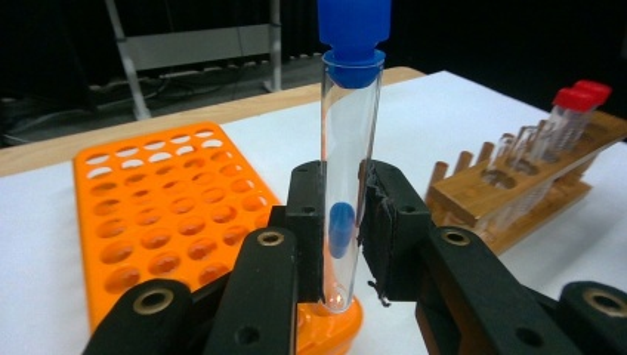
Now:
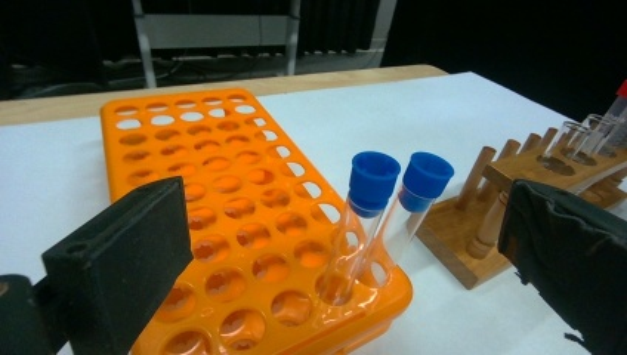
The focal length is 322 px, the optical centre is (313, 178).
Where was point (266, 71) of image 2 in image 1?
[254, 80]
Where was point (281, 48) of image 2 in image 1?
[266, 55]
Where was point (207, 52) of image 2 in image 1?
[193, 67]
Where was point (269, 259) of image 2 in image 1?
hidden
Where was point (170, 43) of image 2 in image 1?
[155, 63]
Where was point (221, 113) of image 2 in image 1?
[188, 149]
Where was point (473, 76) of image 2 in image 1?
[447, 75]
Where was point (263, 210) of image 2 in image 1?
[224, 249]
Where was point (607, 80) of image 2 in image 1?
[582, 63]
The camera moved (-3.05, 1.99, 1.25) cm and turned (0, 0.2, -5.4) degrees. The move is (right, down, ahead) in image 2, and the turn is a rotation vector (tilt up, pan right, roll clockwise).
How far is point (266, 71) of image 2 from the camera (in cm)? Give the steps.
In image 1: (254, 80)
Lens distortion: small
Without the rotation = (254, 80) rotated by (0, -0.2, 5.4) degrees = (262, 75)
Parallax in x = 262 - 266 = -4 px, too small to triangulate
Depth ≈ 206.6 cm
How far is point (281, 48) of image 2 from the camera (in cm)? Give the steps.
In image 1: (266, 55)
Lens distortion: small
Without the rotation = (266, 55) rotated by (0, -0.2, 5.4) degrees = (277, 51)
Parallax in x = 277 - 281 = -4 px, too small to triangulate
Depth ≈ 226.1 cm
